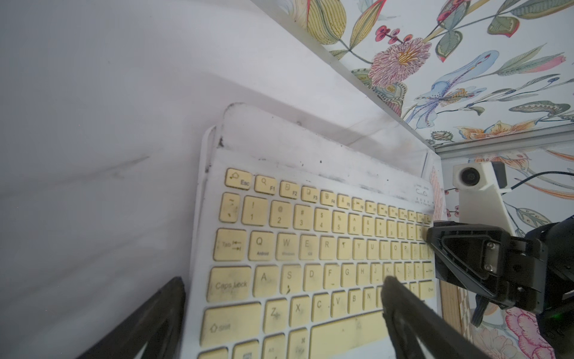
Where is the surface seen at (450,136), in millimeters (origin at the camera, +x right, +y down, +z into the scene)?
(466, -101, 563)

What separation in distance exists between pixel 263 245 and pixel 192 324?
0.05 metres

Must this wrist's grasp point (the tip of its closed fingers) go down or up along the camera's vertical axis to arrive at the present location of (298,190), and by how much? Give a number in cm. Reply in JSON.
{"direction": "up", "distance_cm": 4.1}

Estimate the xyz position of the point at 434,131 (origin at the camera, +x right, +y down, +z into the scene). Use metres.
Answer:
(0.399, -0.108, 0.532)

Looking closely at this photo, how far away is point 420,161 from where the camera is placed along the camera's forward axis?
16.85 inches

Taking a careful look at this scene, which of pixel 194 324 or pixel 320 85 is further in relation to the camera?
pixel 320 85

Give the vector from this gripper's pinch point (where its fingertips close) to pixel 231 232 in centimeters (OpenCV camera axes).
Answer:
(-2.8, -2.2, 1.0)

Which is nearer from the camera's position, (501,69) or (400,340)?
(400,340)

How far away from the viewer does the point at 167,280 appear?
96mm

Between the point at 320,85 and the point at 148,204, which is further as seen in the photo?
the point at 320,85

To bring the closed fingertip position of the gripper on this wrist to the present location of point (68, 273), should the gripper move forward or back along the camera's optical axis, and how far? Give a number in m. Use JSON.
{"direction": "back", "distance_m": 0.020}

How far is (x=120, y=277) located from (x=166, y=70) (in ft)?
0.31

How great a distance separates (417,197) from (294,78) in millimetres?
173

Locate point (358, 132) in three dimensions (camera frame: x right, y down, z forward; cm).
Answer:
(9.1, -4.9, 24.6)

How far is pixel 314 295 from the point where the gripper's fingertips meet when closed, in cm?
4.4

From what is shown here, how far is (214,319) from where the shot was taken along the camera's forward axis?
0.10 metres

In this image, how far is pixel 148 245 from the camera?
0.303ft

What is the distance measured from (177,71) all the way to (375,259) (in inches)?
7.20

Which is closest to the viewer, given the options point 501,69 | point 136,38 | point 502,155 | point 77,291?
point 77,291

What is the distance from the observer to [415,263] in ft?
0.62

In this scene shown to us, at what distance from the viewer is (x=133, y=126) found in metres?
0.09

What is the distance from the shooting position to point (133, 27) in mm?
98

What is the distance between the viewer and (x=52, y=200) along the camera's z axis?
0.243 ft

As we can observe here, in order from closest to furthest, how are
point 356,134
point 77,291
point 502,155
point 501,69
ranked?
point 77,291, point 356,134, point 501,69, point 502,155

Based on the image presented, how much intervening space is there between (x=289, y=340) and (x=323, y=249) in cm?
5.3

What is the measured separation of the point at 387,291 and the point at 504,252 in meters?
0.20

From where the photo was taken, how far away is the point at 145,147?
0.10 metres
